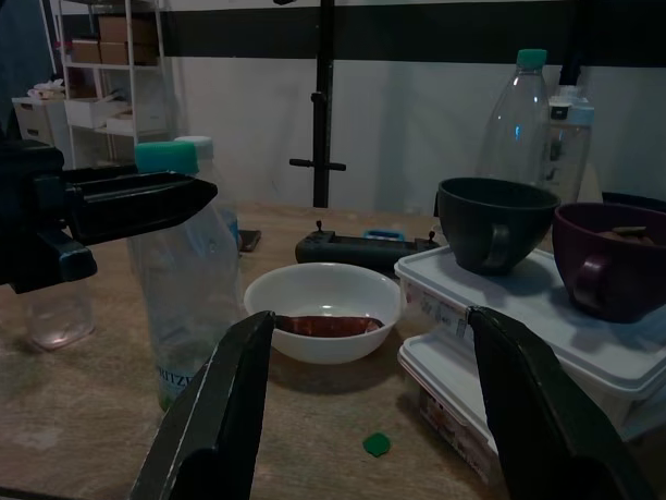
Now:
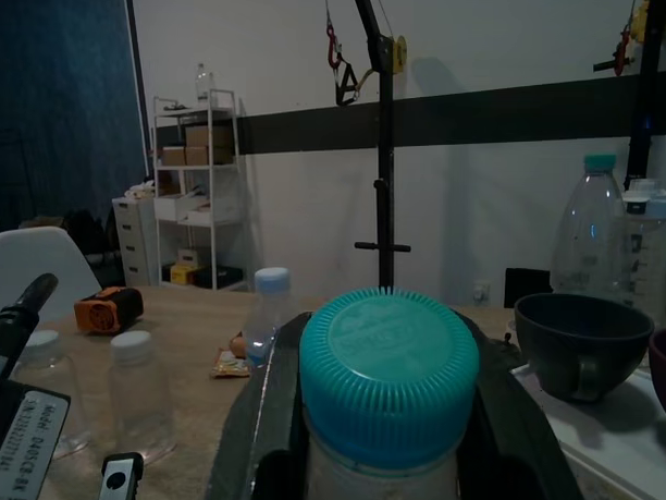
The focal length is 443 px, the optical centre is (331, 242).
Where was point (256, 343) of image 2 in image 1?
hidden
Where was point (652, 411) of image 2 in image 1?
[550, 280]
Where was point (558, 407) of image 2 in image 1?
[470, 278]
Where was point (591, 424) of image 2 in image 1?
[498, 290]
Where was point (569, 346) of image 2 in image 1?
[486, 218]
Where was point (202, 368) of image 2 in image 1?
[122, 262]
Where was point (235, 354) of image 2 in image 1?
hidden
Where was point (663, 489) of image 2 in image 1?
[549, 333]
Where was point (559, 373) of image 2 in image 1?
[475, 245]
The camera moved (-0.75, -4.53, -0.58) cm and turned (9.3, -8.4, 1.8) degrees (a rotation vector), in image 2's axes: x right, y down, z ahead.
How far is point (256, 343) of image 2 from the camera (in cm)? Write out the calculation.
Same point in image 1: hidden, so can't triangulate
Depth ~ 37.6 cm
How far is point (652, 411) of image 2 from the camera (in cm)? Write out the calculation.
Same point in image 1: (550, 280)
Lens distortion: small
With the camera's turn undone = (550, 280) rotated by (-9.3, 8.4, -1.8) degrees = (648, 352)
Disparity in y = 352 - 411 = -59 px
Pixels from centre = 352 - 242 = 110 px
Depth = (focal length * move down - pixels from centre * move ahead) / disparity = (443 * (-4.53) - 110 * (-0.58)) / (-59) = (-2006.79 - (-63.8)) / (-59) = -1942.99 / (-59) = 32.9 cm
